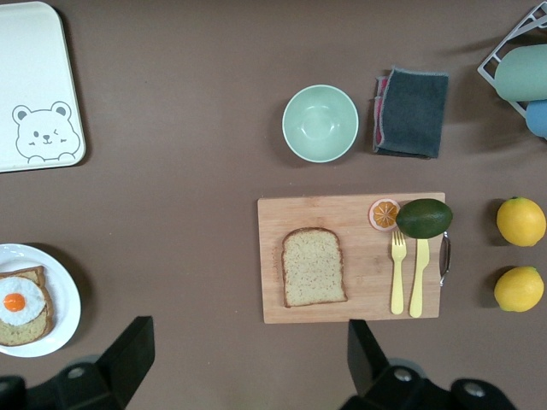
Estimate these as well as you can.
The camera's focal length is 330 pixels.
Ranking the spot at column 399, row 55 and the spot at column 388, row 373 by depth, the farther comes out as the spot at column 399, row 55.
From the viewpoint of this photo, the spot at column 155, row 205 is 0.600 meters away.
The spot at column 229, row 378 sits 0.654 meters from the camera.
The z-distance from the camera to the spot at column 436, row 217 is 0.518 meters.
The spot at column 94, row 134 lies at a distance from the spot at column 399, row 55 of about 0.544 meters.
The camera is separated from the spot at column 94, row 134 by 0.582 meters.
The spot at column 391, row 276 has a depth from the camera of 0.600 meters.
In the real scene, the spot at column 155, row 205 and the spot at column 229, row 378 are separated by 0.372 meters, point to point.
